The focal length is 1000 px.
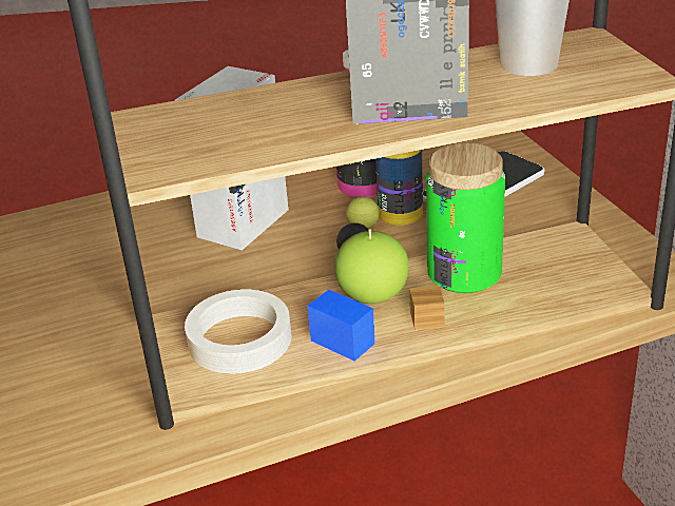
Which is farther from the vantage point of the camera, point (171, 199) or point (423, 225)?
point (171, 199)

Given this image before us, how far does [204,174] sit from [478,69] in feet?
0.95

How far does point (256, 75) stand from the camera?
109.7cm

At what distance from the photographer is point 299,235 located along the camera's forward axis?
1.14 m

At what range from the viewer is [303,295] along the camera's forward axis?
102.7cm

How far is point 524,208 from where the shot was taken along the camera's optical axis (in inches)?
45.82

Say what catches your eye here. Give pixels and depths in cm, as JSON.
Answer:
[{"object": "block", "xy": [427, 307], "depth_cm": 95.5}, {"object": "ball", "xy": [363, 211], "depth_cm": 112.2}]

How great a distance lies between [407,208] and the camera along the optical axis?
1.14m

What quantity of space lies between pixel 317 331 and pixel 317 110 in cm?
21.4

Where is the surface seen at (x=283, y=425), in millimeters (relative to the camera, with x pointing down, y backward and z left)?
(152, -886, 48)

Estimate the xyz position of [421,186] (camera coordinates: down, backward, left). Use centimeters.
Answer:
(-7.6, -113.9, -9.5)

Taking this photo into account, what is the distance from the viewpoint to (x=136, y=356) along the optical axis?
978mm

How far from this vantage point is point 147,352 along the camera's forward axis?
842 mm

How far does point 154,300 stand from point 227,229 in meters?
0.12

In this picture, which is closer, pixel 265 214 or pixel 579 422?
pixel 265 214

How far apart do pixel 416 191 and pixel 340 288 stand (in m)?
0.17

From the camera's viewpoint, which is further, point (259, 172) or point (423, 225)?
point (423, 225)

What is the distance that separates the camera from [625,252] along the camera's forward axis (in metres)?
1.08
